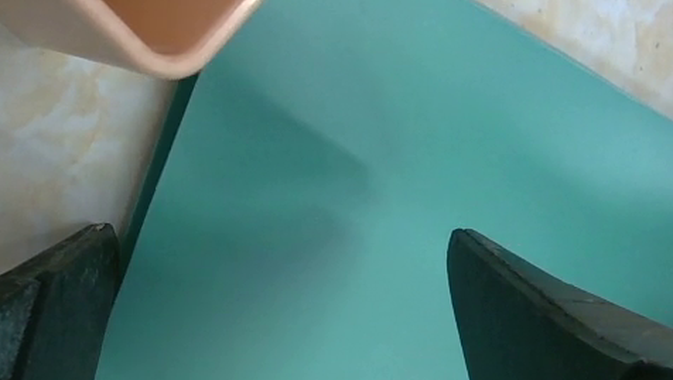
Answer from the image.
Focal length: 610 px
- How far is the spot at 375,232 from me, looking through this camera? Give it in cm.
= 18.8
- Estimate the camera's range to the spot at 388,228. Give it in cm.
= 19.1
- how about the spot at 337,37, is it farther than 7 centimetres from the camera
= Yes
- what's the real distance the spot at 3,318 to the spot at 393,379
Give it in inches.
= 5.7
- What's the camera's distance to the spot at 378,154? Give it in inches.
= 7.2
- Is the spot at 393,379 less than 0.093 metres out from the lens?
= No
